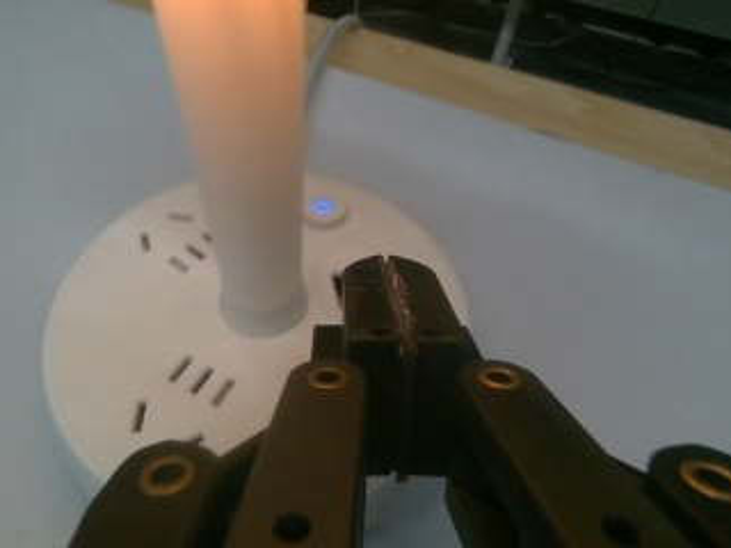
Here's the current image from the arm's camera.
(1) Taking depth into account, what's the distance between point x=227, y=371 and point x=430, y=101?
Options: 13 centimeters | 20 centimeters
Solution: 20 centimeters
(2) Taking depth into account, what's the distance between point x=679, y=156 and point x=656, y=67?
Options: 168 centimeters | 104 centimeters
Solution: 168 centimeters
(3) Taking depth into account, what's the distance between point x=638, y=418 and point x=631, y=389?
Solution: 1 centimeter
